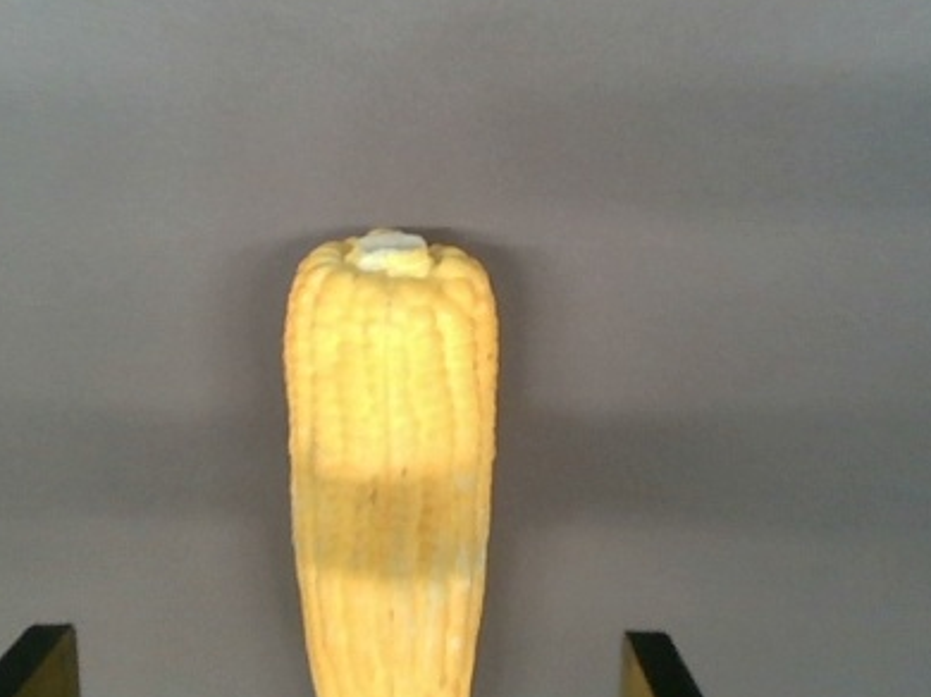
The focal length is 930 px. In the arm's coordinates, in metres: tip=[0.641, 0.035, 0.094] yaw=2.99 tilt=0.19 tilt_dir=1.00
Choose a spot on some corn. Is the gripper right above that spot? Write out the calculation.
Corn: at (390, 311)
Spot straight below the gripper: (386, 516)
Offset right in the image ≈ 0.002 m
Offset up in the image ≈ 0.049 m
Image right, in the arm's axes = (cos(yaw), sin(yaw)) = (cos(2.99), sin(2.99)) = (-0.989, 0.151)
Image up, in the arm's axes = (-sin(yaw), cos(yaw)) = (-0.151, -0.989)
Move = offset right × image right + offset up × image up = 0.002 × (-0.989, 0.151) + 0.049 × (-0.151, -0.989) = (-0.009, -0.048) m
Goal = tip + move = (0.641, 0.035) + (-0.009, -0.048) = (0.632, -0.013) m
Length of the move = √((-0.009)² + (-0.048)²) = 0.049 m
Lined up (within 0.02 m)? 0.049 ≥ 0.02, so no
